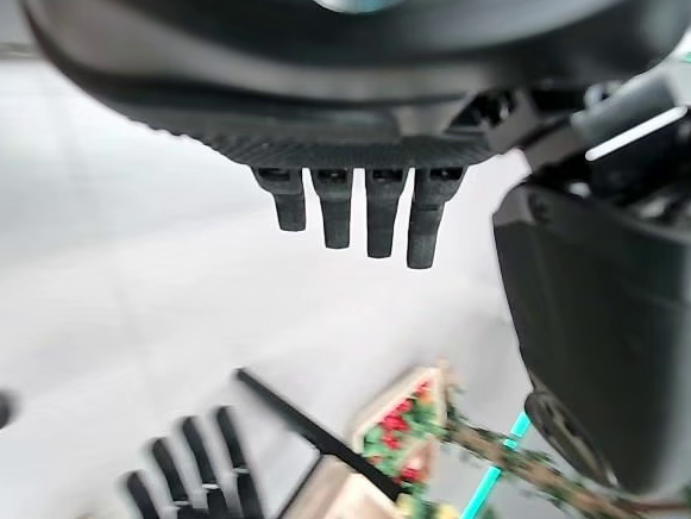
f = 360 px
1. between point (491, 143) and point (504, 454) which is further from camera
Point (504, 454).
2. Find out if point (429, 385) is farther than 310cm from the camera
No.
3. Point (622, 298) and point (142, 317): which of them is farther from the lens?
Point (142, 317).
4. If I'm looking through this camera, how far away is point (632, 346), in cm?
~6.2cm.
5. How far is point (658, 467) from me, looking through this camera, in cm?
~6.8cm.
